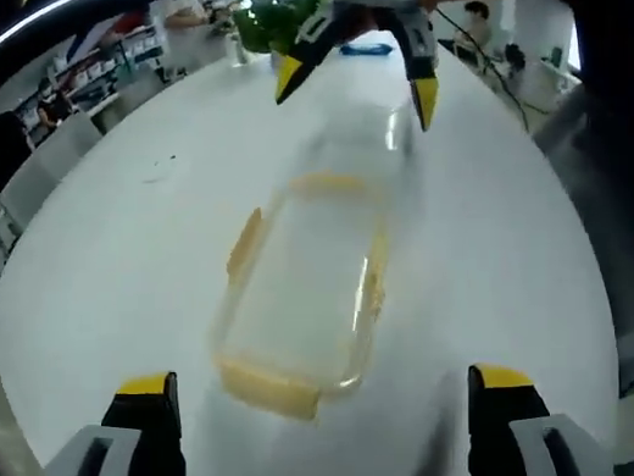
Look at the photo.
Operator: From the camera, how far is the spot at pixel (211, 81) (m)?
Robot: The camera is 0.691 m from the spot at pixel (211, 81).
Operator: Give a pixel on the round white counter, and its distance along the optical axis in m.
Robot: (109, 264), 0.223 m
